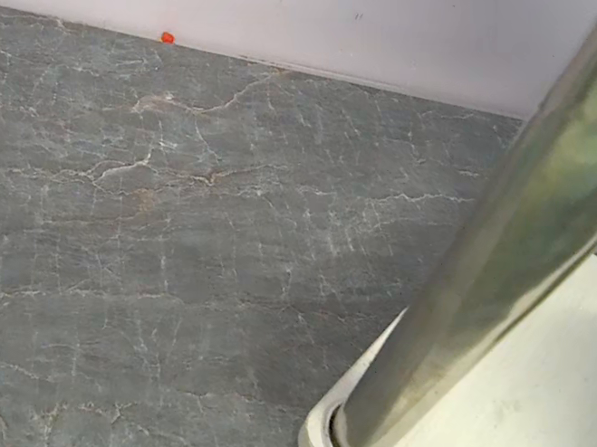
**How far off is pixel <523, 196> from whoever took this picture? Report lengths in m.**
Roughly 0.151 meters.

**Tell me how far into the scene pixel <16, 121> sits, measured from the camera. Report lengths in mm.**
Close to 403 millimeters.

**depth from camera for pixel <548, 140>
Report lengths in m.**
About 0.141 meters.

